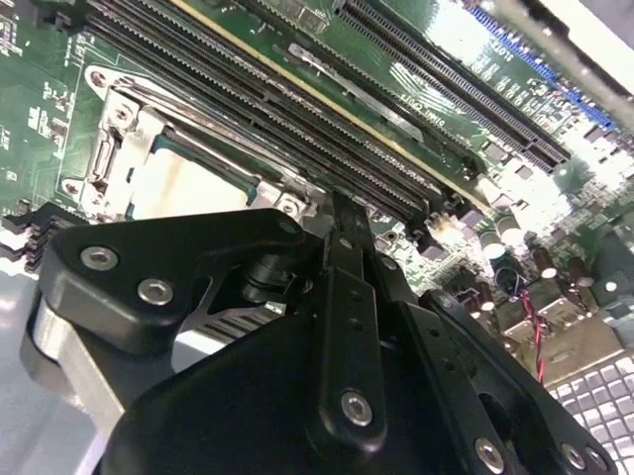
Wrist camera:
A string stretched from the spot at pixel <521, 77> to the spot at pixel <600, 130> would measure 3.5 centimetres.
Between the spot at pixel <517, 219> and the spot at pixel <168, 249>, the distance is 13.6 centimetres.
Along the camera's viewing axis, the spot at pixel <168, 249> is 8.2 centimetres out.
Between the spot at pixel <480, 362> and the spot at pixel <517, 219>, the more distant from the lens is the spot at pixel <517, 219>.
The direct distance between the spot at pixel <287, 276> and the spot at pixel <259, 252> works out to 1.4 centimetres.
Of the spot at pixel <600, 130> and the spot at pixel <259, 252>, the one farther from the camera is the spot at pixel <600, 130>.
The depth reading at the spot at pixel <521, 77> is 12.4 centimetres.
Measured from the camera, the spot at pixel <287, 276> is 11.0 centimetres away.
